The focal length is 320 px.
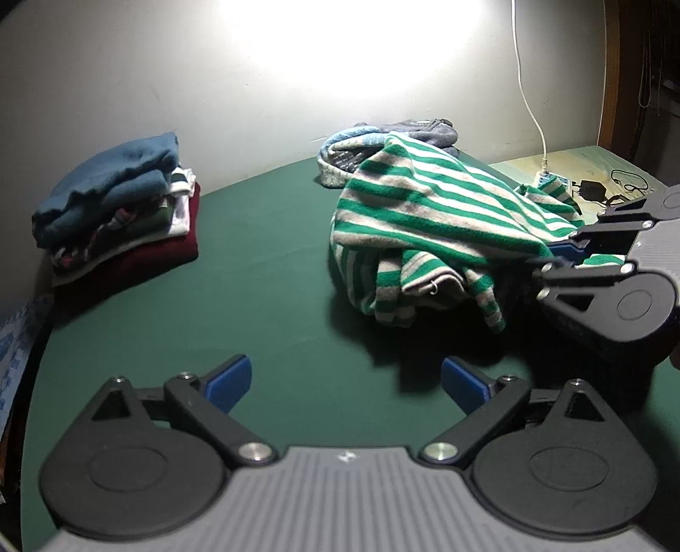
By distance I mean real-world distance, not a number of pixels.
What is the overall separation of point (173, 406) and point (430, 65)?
0.75m

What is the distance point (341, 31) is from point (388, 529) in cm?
68.0

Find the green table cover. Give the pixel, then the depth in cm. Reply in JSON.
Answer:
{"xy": [255, 276], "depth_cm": 34.9}

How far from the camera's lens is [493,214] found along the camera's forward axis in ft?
0.63

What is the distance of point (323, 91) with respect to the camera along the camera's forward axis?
1.774 feet

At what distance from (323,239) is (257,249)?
3.36 inches

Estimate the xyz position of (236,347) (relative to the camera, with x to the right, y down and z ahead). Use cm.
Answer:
(-10.4, 6.0, 27.6)

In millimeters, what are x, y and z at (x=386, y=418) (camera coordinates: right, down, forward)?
(26, 97, 209)

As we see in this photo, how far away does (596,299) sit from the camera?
0.11 m

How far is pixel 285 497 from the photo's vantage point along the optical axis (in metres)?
0.05

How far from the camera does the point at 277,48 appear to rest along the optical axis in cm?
45.5

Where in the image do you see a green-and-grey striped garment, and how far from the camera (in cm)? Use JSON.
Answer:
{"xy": [425, 212], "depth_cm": 20.2}

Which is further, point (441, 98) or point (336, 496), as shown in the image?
point (441, 98)

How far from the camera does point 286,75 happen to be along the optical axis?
496mm

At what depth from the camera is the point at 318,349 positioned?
0.866ft

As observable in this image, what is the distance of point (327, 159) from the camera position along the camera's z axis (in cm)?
47.6

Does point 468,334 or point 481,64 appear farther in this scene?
point 481,64

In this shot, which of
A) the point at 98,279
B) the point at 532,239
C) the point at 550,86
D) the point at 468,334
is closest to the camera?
the point at 532,239

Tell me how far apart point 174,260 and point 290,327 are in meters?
0.23
